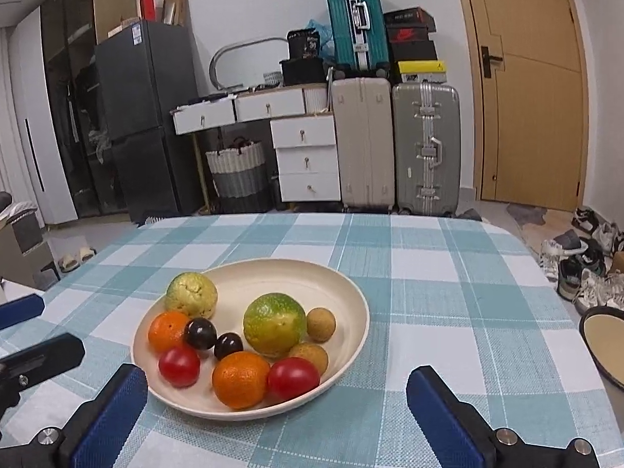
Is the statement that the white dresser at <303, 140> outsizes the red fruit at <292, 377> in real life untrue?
no
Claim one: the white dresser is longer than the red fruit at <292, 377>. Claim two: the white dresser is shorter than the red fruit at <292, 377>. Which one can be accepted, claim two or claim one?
claim one
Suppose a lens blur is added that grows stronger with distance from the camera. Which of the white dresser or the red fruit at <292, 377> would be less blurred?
the red fruit
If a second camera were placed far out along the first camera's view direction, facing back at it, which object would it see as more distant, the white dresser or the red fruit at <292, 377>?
the red fruit
